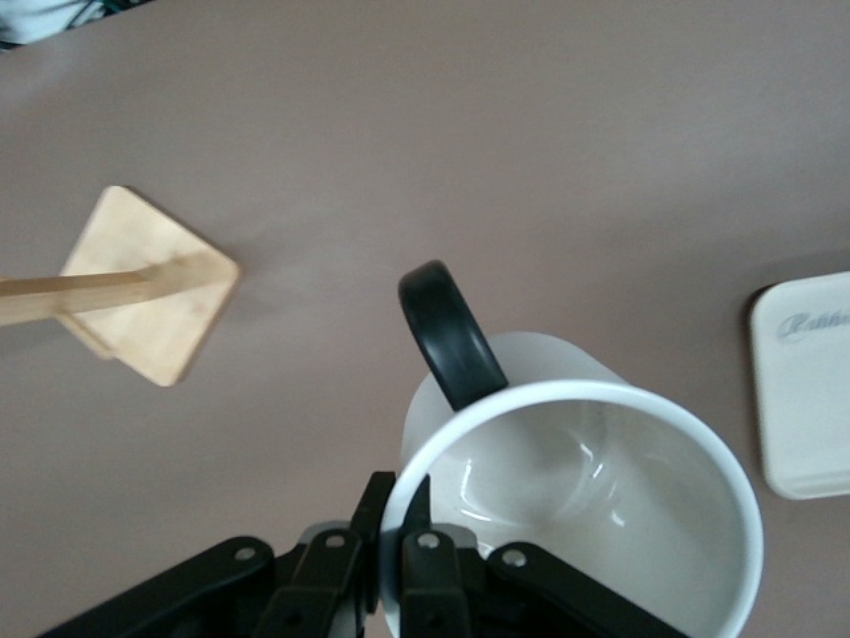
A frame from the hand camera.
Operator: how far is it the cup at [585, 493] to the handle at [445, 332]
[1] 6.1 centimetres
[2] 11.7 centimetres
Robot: 2
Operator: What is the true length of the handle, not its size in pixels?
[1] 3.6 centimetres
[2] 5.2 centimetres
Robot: 1
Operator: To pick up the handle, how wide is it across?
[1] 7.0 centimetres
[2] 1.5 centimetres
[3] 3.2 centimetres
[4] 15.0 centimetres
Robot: 2
